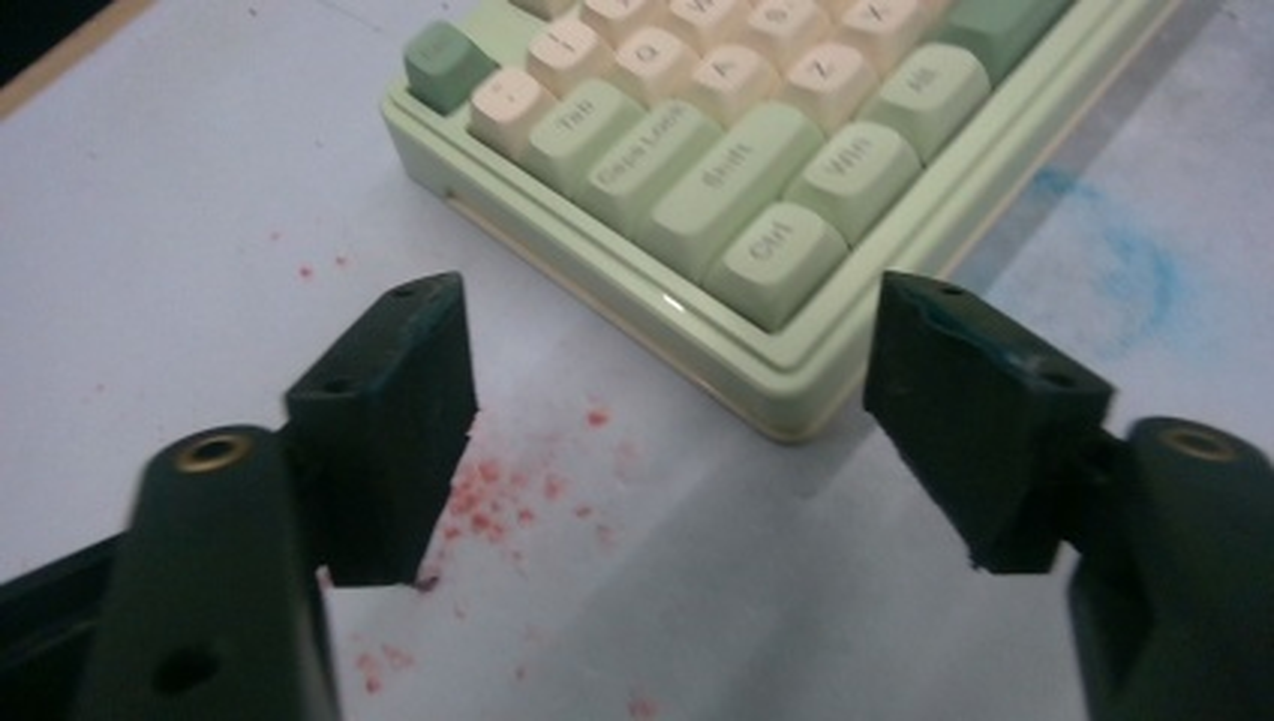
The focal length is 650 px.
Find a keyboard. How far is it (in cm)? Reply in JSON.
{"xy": [722, 157], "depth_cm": 13.0}
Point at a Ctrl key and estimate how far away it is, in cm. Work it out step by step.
Pixel: (779, 259)
Opposite edges: (736, 310), (816, 217)
Size in pixels = √((816 − 736)² + (310 − 217)²) = 123 px
Physical size ≈ 2.2 cm
Depth = focal length × physical size ÷ size in pixels = 650 × 2.2 ÷ 123 = 11.6 cm
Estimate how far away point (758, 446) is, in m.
0.132
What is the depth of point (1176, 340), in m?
0.120
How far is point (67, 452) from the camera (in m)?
0.185
